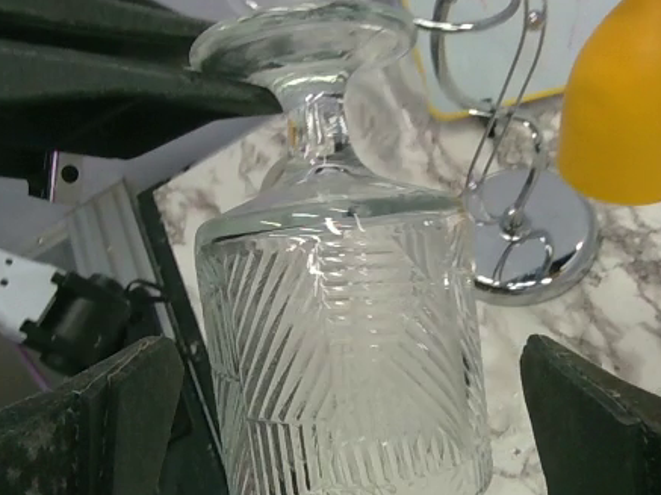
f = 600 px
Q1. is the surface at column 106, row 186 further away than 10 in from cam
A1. Yep.

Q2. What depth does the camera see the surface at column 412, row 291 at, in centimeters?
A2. About 12.2 cm.

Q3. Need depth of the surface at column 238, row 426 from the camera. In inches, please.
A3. About 5.2 in.

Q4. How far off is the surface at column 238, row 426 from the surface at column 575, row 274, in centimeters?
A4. About 44.9 cm.

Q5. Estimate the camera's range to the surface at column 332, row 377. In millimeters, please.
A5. About 119 mm.

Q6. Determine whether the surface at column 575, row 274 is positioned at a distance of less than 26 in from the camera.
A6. Yep.

